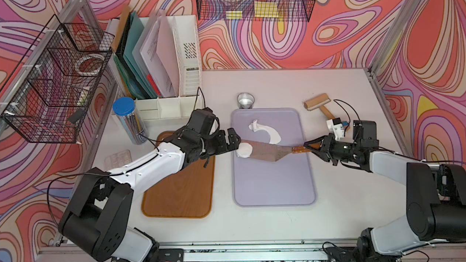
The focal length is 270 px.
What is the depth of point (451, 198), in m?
0.503
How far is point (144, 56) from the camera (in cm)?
88.5
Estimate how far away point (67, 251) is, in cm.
78.5
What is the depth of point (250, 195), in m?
0.872
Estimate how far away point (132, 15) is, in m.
0.986
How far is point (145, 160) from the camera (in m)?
0.544
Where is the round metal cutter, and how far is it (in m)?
(245, 99), 1.114 m
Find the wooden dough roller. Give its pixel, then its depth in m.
(318, 102), 1.097 m
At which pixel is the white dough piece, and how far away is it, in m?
(274, 138), 1.000 m
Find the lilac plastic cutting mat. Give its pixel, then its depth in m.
(285, 181), 0.894 m
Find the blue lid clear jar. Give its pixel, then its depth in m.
(132, 122), 0.893 m
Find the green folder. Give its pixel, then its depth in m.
(141, 89), 0.974 m
